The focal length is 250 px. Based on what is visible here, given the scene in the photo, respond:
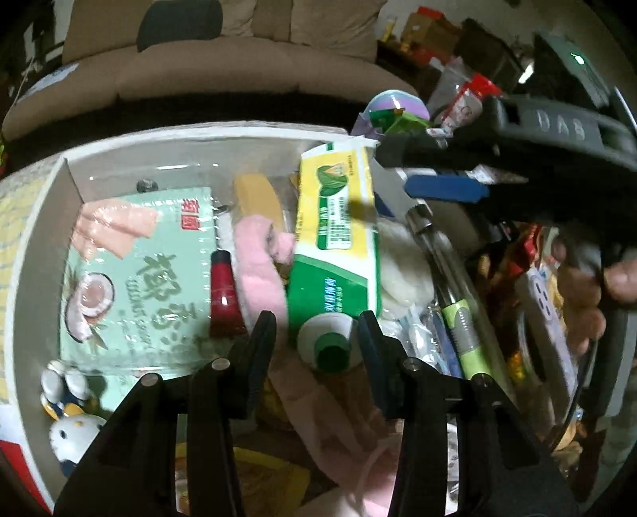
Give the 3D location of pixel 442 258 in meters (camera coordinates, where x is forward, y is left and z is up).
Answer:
(0.181, -0.101, -0.002)

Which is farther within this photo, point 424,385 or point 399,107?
point 399,107

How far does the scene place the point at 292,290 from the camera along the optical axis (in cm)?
14.9

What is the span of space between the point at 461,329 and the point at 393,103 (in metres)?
0.352

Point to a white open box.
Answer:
(44, 207)

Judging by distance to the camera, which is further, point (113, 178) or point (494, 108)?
point (113, 178)

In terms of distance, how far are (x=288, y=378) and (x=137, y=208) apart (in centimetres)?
18.2

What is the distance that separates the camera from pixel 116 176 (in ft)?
0.505

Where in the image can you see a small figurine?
(68,406)

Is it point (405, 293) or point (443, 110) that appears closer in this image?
point (405, 293)

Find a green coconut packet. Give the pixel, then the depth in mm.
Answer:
[135, 278], 142 mm

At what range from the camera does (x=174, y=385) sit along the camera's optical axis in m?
0.065

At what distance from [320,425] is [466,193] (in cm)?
17.5

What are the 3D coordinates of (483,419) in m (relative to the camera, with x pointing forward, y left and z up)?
(0.050, -0.051, -0.050)

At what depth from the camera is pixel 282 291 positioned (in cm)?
14.1

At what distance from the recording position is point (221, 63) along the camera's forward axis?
1.847 feet

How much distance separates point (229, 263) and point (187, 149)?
10.7cm

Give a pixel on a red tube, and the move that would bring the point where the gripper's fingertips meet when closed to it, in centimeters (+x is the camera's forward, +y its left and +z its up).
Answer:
[223, 294], offset (1.9, 6.0, 1.0)

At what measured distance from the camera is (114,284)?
0.434 ft

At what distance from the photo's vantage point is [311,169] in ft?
0.673

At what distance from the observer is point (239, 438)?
0.105 m
